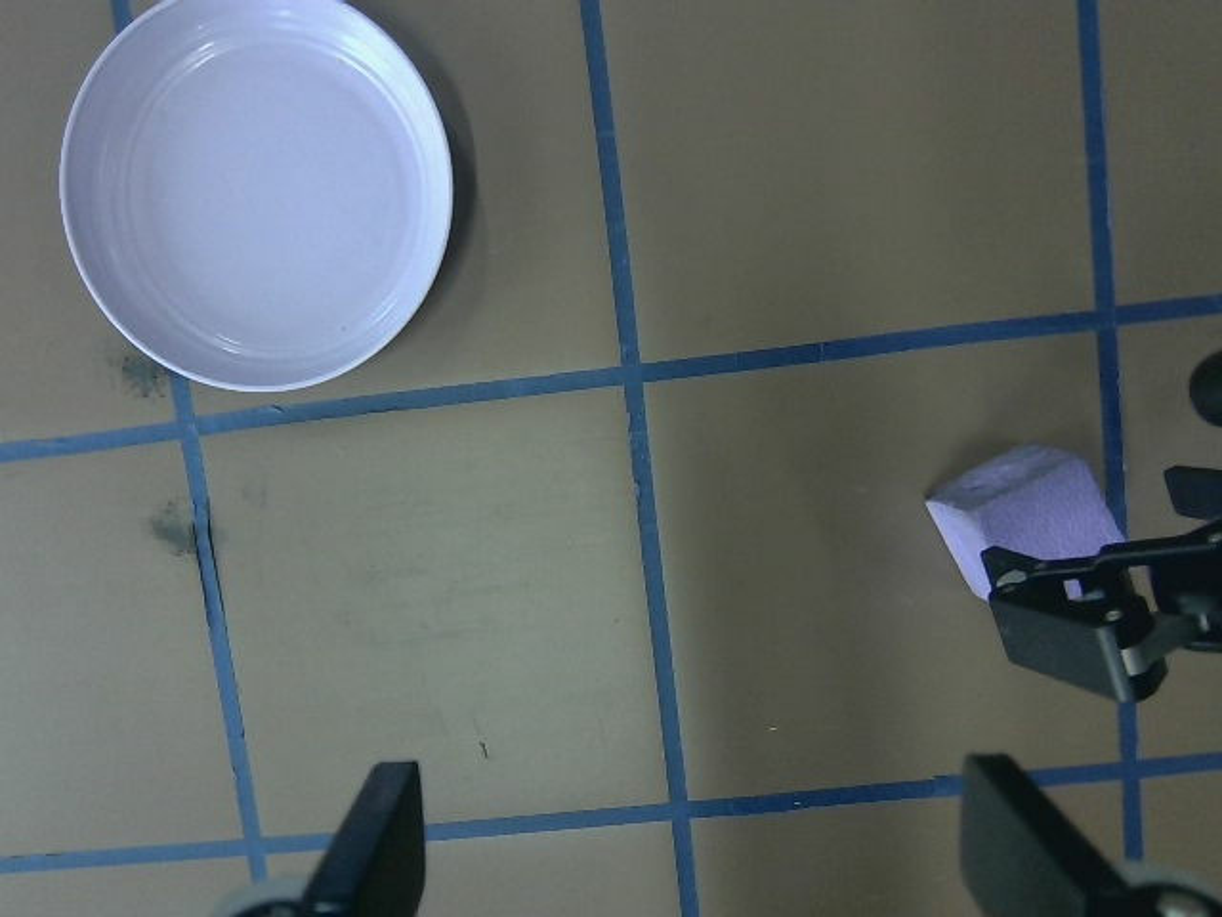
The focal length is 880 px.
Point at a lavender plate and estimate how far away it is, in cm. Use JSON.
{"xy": [260, 180], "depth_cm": 45.2}
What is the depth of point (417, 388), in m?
0.462
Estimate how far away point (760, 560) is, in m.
0.463
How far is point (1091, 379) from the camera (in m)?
0.445
